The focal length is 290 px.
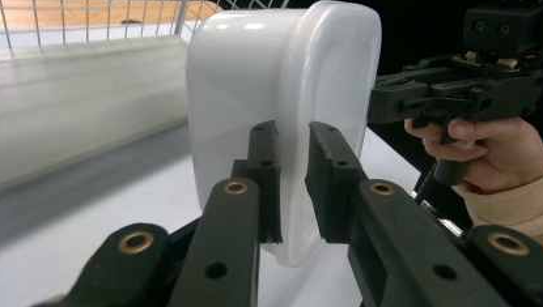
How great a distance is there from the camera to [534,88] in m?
0.199

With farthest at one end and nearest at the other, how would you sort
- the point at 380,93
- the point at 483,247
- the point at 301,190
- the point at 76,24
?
1. the point at 76,24
2. the point at 380,93
3. the point at 301,190
4. the point at 483,247

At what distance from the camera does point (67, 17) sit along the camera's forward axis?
385 mm

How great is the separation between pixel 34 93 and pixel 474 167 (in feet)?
1.413

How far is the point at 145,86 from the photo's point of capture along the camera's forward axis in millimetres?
356

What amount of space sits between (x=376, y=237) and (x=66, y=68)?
37.9 centimetres

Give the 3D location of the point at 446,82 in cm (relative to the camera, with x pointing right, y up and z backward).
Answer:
(12.3, 4.9, -19.6)

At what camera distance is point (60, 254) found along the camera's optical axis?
21.9 centimetres

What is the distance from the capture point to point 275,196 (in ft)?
0.279

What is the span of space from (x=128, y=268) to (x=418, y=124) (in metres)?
0.250

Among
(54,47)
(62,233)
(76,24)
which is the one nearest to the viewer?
(62,233)

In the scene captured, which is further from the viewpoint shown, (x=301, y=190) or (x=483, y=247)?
(x=301, y=190)

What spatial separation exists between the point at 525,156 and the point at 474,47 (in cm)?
10.4

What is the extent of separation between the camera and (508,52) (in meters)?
0.200

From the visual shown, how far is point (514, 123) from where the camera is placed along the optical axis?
217 mm

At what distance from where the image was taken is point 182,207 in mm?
290

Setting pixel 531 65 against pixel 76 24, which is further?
pixel 76 24

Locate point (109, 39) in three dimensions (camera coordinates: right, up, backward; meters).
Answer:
(-0.219, 0.153, -0.381)

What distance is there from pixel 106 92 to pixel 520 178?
1.406 feet

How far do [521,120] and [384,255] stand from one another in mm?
245

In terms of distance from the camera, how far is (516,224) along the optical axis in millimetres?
260

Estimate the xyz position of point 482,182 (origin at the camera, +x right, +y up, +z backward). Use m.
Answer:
(0.199, -0.027, -0.265)

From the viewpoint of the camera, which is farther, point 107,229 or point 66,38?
point 66,38
